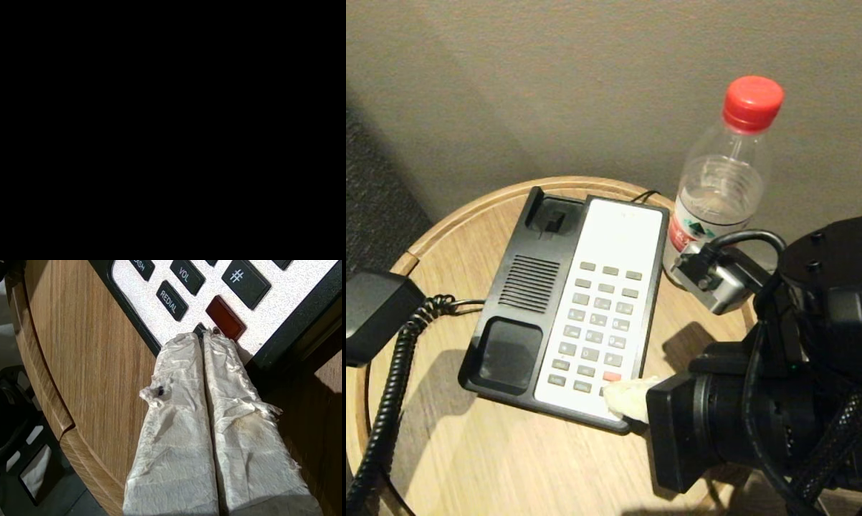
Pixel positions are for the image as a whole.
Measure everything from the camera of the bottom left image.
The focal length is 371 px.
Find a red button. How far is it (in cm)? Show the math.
Position in the image: (225, 318)
Edges: (211, 302), (240, 336)
Span in the image = √((240 − 211)² + (336 − 302)²) = 45 px
Real span ≈ 1.6 cm
Distance = focal length × real span ÷ span in the image = 371 × 1.6 ÷ 45 = 13.2 cm
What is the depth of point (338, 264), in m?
0.098
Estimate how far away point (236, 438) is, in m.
0.086
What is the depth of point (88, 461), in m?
0.229
